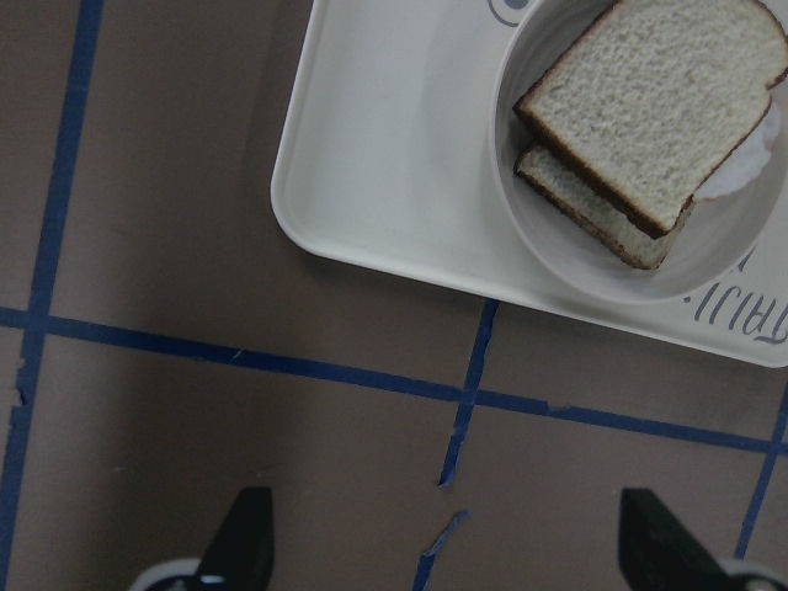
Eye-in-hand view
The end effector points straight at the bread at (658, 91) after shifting 12 cm right and 15 cm up.
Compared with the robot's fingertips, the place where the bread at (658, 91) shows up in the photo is higher.
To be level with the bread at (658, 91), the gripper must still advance 16 cm.
